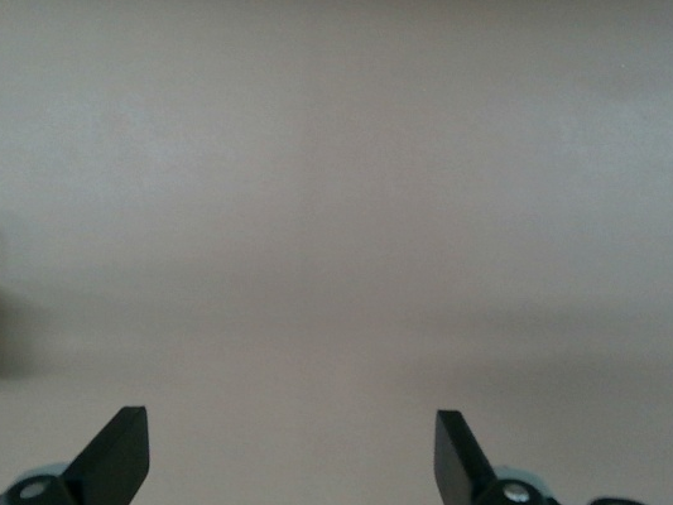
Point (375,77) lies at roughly 546 mm from the camera.
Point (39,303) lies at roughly 576 mm from the camera.
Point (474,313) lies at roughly 570 mm from the camera.
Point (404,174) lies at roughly 556 mm from the camera.
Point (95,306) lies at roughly 576 mm from the camera.
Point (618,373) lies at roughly 574 mm from the camera.
